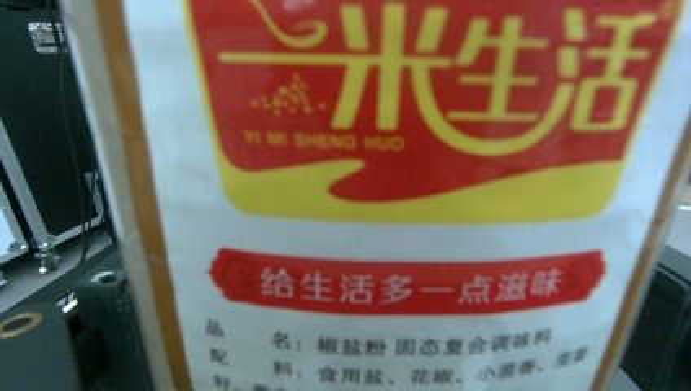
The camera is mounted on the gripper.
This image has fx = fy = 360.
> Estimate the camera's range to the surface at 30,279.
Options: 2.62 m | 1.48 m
1.48 m
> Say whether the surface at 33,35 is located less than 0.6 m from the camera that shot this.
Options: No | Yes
No
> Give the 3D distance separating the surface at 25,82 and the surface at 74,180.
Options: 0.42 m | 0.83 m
0.42 m
